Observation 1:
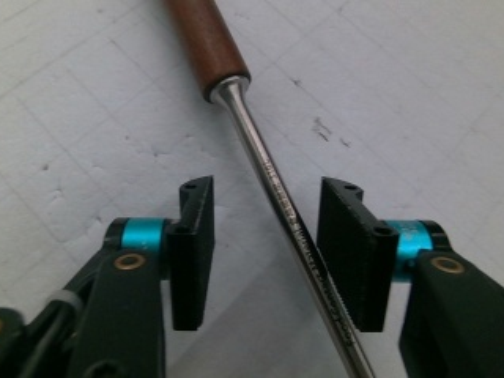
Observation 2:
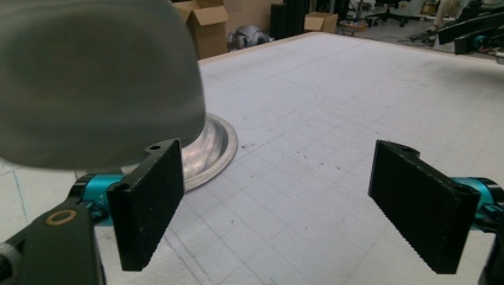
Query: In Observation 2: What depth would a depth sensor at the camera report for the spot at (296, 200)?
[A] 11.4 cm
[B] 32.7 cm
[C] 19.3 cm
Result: [C] 19.3 cm
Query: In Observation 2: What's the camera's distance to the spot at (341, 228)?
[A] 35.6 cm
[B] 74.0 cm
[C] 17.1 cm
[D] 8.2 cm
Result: [C] 17.1 cm
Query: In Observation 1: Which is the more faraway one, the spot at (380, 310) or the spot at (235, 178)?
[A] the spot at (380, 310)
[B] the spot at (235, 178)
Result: [B] the spot at (235, 178)
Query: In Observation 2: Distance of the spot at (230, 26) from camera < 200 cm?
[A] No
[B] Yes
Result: [A] No
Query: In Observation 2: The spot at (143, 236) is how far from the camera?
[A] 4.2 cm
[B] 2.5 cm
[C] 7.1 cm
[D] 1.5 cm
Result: [C] 7.1 cm
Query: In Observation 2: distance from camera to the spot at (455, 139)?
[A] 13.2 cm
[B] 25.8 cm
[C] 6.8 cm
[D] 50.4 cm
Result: [B] 25.8 cm
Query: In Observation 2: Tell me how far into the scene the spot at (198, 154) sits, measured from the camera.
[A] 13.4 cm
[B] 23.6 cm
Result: [B] 23.6 cm
